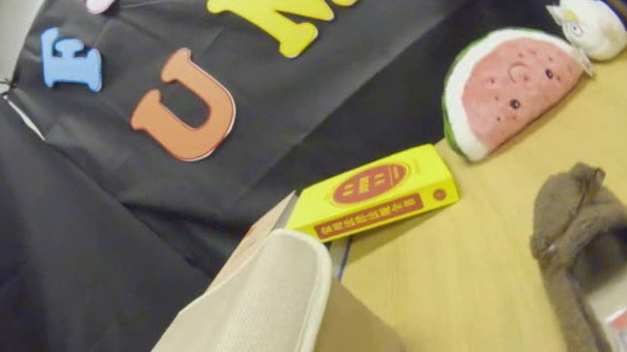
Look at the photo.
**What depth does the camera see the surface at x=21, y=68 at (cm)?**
91.1 cm

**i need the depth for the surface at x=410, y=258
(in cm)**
42.2 cm

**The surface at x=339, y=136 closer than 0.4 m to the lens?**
no

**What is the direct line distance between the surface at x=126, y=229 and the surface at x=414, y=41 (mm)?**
1049 mm

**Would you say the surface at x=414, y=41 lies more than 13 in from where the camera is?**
yes

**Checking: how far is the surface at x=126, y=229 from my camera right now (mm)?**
954 mm

